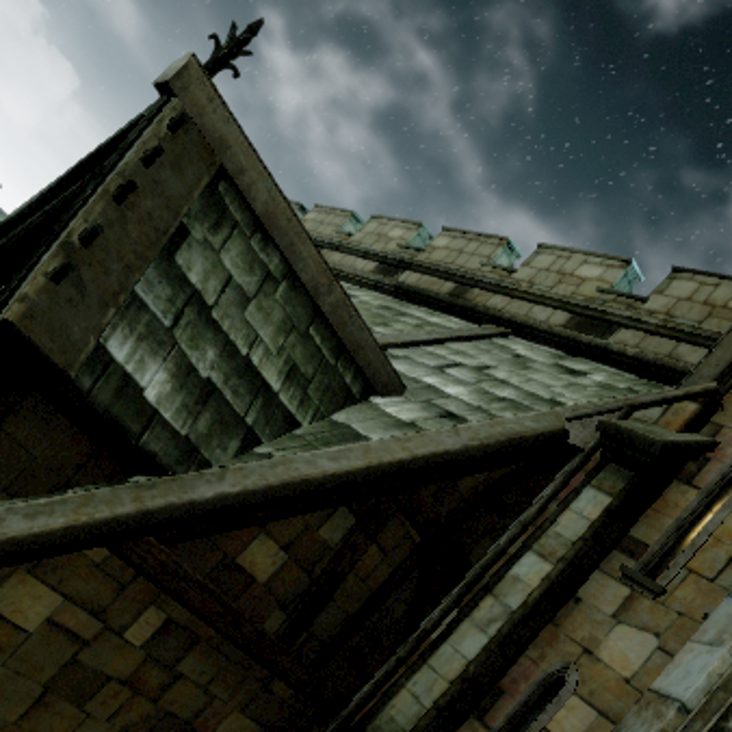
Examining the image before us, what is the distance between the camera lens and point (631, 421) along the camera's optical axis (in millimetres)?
8557

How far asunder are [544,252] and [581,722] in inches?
413

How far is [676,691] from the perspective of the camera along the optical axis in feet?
15.7

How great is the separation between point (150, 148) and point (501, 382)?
659 centimetres

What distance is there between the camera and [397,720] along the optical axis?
7183 millimetres

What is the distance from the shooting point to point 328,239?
66.3ft

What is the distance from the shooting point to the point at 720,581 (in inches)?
292

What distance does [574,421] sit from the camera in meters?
9.20

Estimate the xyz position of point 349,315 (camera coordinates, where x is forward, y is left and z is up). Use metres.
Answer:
(9.22, 0.27, 0.63)

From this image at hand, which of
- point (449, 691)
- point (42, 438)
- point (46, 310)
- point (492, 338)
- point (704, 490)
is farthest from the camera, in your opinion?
point (492, 338)

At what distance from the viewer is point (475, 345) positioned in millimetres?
13420

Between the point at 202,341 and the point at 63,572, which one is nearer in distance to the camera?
the point at 63,572

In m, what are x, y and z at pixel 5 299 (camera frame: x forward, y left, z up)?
(5.52, 3.01, 0.55)

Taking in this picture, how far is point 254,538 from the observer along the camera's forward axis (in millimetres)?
7052

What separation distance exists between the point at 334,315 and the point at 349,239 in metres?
11.2

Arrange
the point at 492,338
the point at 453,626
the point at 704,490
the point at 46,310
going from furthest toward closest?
the point at 492,338, the point at 704,490, the point at 453,626, the point at 46,310

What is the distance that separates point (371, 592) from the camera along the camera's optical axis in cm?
840

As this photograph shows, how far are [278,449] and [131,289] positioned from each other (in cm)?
253

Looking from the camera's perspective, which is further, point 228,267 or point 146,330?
point 228,267

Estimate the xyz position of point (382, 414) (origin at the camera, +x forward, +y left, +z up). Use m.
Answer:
(9.35, -0.17, -0.68)

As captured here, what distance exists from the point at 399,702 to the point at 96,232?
5.73 metres

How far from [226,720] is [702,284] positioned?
10490mm

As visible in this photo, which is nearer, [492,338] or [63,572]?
[63,572]
